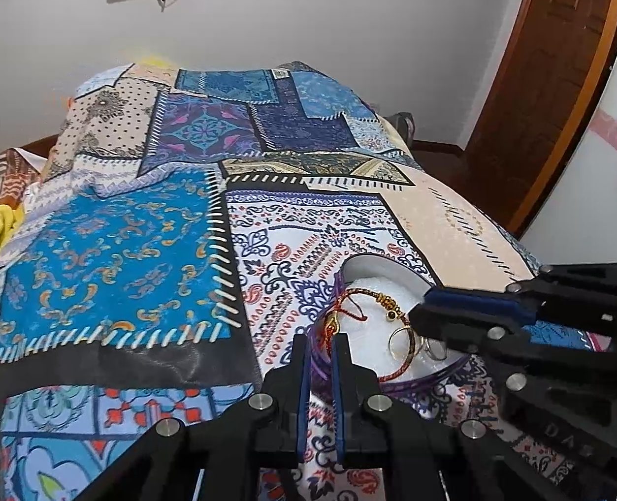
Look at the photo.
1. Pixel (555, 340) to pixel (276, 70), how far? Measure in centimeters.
84.2 centimeters.
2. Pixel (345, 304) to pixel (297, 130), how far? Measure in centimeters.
50.7 centimeters.
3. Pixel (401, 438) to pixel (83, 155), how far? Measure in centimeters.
52.4 centimeters.
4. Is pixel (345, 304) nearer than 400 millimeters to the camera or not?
Yes.
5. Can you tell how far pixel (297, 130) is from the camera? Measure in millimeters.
596 millimeters.
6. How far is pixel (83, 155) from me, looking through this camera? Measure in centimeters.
36.3 centimeters.
